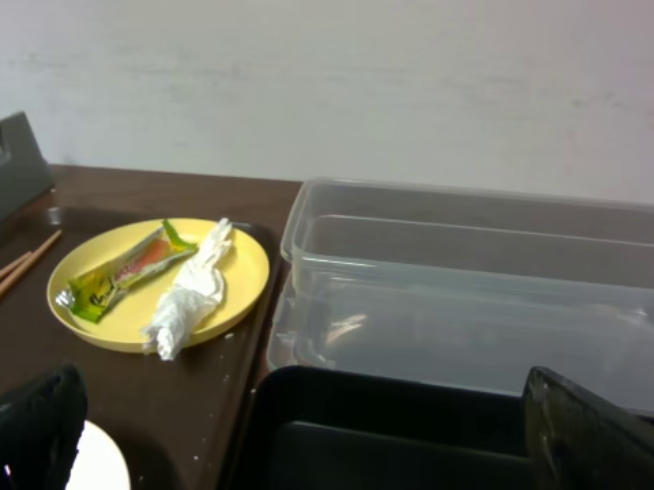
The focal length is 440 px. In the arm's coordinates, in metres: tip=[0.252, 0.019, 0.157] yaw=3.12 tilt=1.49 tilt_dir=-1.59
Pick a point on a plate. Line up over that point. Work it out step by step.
Plate: pixel (115, 334)
Where the gripper would land: below the image
Offset right in the image ≈ -0.142 m
Offset up in the image ≈ 0.197 m
Image right, in the arm's axes = (cos(yaw), sin(yaw)) = (cos(3.12), sin(3.12)) = (-1.000, 0.022)
Image up, in the arm's axes = (-sin(yaw), cos(yaw)) = (-0.022, -1.000)
Move = offset right × image right + offset up × image up = -0.142 × (-1.000, 0.022) + 0.197 × (-0.022, -1.000) = (0.138, -0.200) m
New position = tip + move = (0.252, 0.019) + (0.138, -0.200) = (0.390, -0.181) m
Length of the move = √(0.138² + (-0.200)²) = 0.243 m
Lined up to begin with (within 0.02 m)? 0.243 ≥ 0.02, so no
